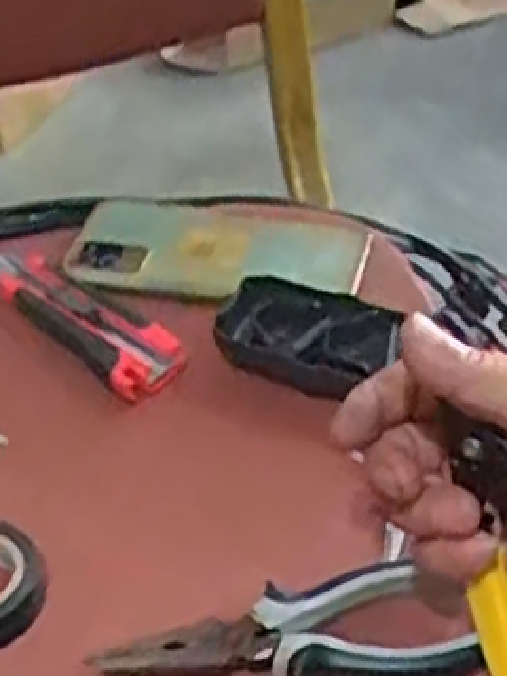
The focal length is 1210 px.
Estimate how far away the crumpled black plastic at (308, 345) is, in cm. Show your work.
Opposite edges: (215, 318), (394, 360)
True size ~ 9.1 cm
Size in the image = sqrt((394 - 215)**2 + (360 - 318)**2) = 184 px
Distance from the camera = focal length * true size / size in the image = 1210 * 9.1 / 184 = 59.8 cm
